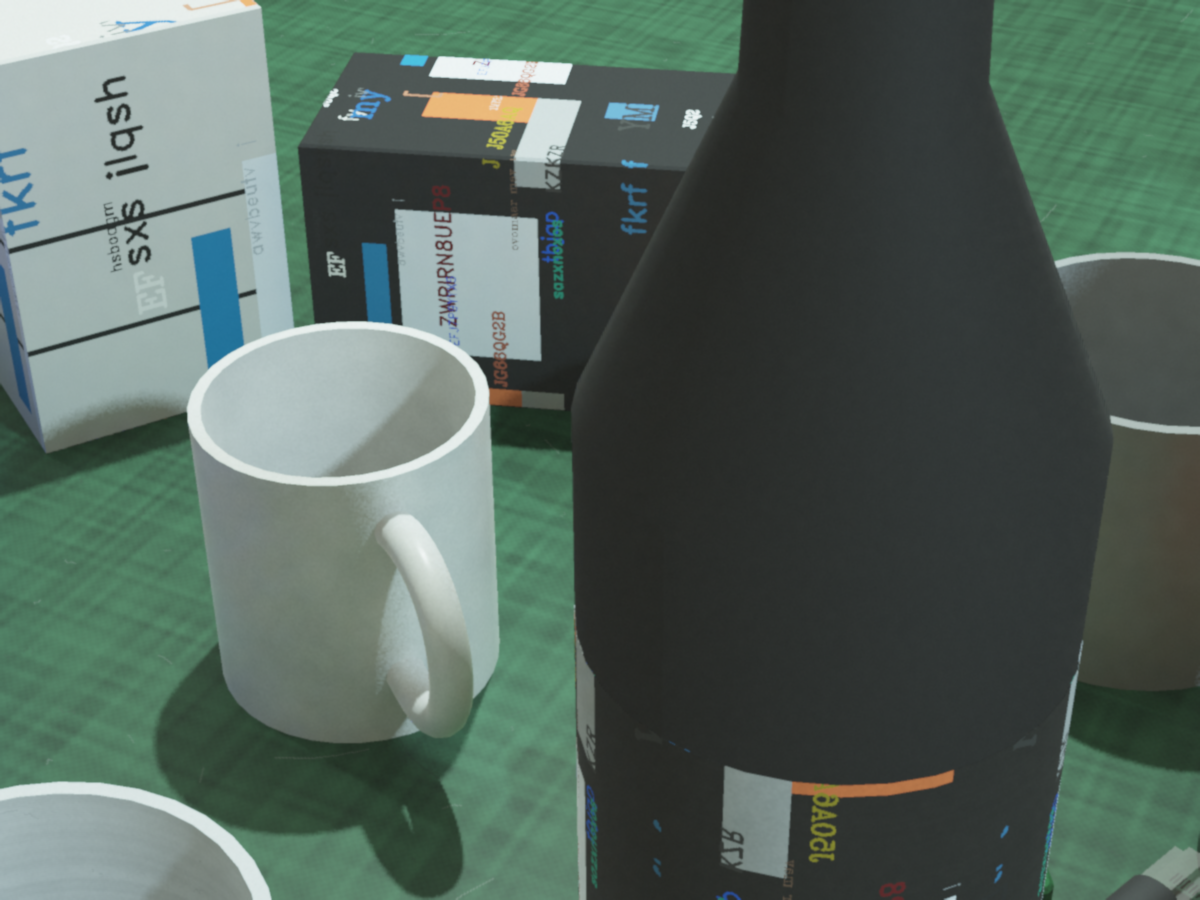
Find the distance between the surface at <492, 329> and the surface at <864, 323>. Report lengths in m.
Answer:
0.369 meters
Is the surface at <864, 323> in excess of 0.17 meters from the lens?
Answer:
Yep
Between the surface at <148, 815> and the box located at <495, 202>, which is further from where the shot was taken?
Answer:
The box located at <495, 202>
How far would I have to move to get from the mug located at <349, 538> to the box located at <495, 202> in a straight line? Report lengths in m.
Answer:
0.152 meters
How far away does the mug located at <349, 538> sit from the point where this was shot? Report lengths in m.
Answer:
0.483 meters
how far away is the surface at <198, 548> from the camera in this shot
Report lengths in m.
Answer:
0.583 meters
